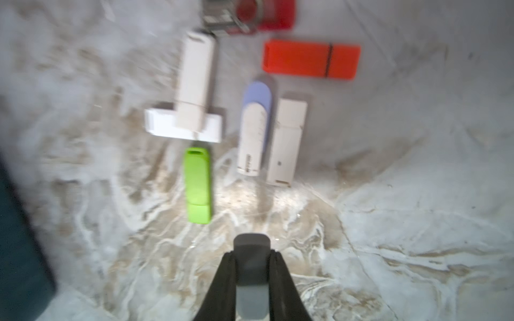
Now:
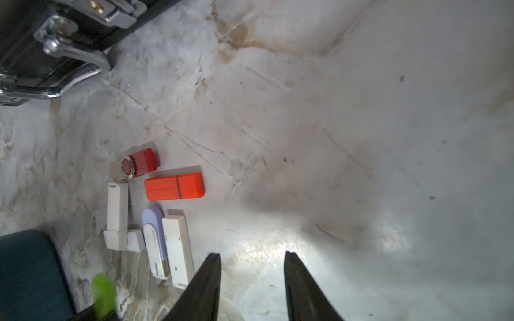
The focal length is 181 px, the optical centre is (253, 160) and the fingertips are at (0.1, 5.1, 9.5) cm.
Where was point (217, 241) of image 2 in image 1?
[342, 138]
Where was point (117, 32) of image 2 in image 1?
out of view
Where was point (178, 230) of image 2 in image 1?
[302, 117]
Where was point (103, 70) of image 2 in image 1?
out of view
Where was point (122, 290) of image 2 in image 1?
[154, 194]
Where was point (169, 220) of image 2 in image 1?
[292, 102]
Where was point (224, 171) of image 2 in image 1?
[388, 55]
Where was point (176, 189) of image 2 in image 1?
[323, 62]
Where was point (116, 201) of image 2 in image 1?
[201, 63]
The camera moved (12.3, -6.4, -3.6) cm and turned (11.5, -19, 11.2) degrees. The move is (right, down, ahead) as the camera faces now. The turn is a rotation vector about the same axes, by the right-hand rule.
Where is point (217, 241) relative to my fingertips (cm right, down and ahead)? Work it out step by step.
Match in image 1: (342, 138)
Lens distortion: small
With the camera's turn undone = (342, 138) rotated by (-11.5, 19, -11.2) degrees = (428, 146)
Shift in x = 428 − 217 = 211 px
Pixels from centre = 428 − 253 = 175 px
Depth = (focal length × move right − pixels from centre × move ahead) ÷ shift = (181 × 12.3 − 175 × (-3.6)) ÷ 211 = (2226.3 − (-630)) ÷ 211 = 2856.3 ÷ 211 = 13.5 cm
Right of the camera ≈ -2.7 cm
Down from the camera ≈ 5.7 cm
Offset = (right, down, depth) − fingertips = (-2.7, 5.7, 13.5) − (0.1, 5.1, 9.5) = (-2.8, 0.6, 4.0) cm
Between the fingers? no
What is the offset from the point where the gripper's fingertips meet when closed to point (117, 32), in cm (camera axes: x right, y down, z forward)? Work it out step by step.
Match in image 1: out of view, so can't triangulate
Estimated depth ≈ 13.0 cm
Right of the camera ≈ -9.8 cm
Down from the camera ≈ -8.6 cm
Offset = (right, down, depth) − fingertips = (-9.8, -8.6, 13.0) − (0.1, 5.1, 9.5) = (-9.9, -13.7, 3.5) cm
Between the fingers? no
